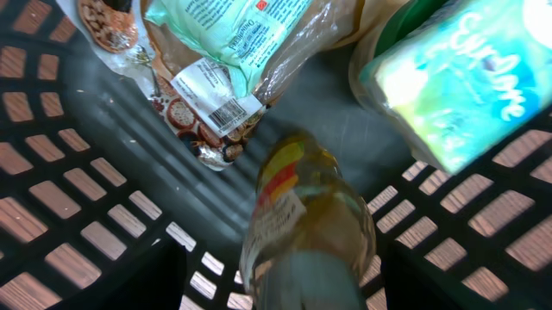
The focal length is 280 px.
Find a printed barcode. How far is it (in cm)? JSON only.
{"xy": [230, 112], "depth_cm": 18.3}
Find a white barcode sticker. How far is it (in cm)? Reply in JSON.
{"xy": [202, 84], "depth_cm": 17.7}
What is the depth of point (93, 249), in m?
0.154
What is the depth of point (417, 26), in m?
0.118
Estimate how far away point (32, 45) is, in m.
0.170
